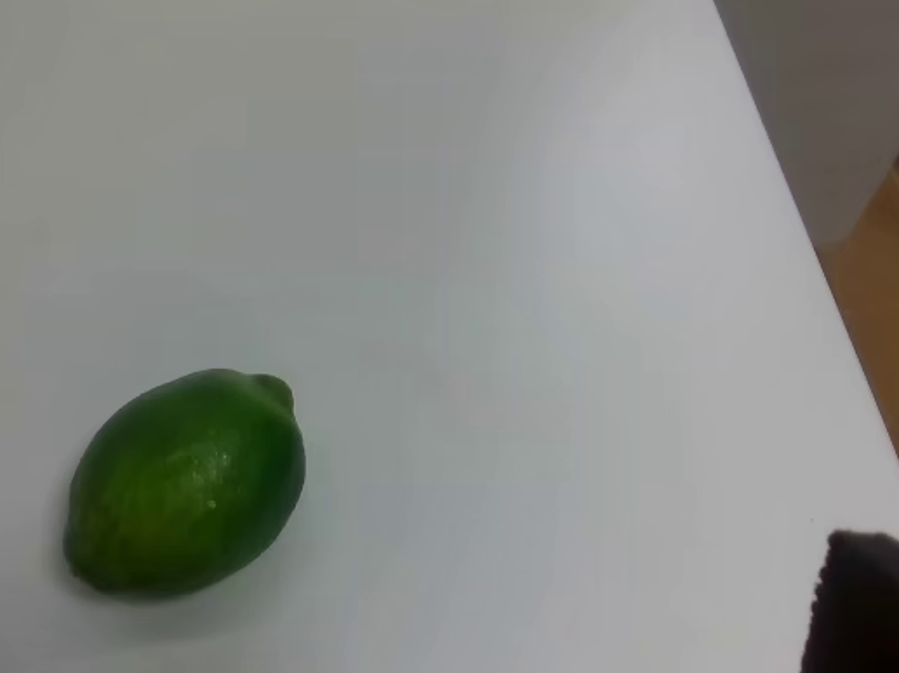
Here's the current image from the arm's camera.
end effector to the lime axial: 19.5 cm.
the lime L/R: Left.
